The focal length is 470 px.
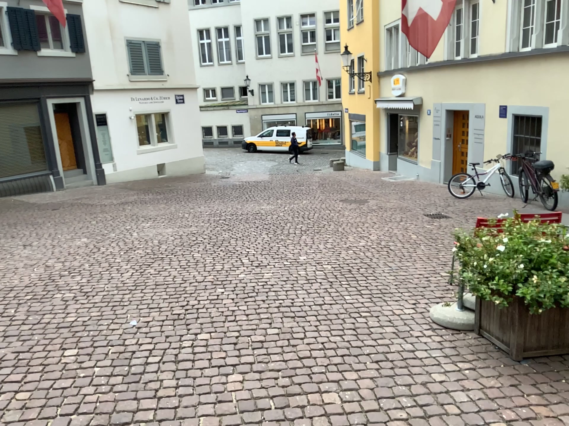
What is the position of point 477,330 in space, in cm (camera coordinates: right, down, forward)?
(153, 91, 363)

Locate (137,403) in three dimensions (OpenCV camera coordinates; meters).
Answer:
(-0.83, 1.11, 2.74)

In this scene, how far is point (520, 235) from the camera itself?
313cm

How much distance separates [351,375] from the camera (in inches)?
120

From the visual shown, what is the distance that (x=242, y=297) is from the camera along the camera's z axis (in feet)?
15.4

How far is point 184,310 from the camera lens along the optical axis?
433cm

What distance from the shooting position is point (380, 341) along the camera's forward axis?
3564 mm

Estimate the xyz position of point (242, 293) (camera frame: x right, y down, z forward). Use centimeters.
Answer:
(-39, 82, 485)

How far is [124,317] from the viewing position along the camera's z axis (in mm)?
4172

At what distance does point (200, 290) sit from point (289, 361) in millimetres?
1918

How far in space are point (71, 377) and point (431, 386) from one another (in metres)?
2.30

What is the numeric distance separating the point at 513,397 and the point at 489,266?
0.83 meters

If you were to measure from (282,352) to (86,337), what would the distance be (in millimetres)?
1579

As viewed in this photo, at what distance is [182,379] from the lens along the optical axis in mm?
3027

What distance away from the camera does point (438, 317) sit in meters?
3.83

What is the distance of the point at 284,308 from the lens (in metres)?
4.38
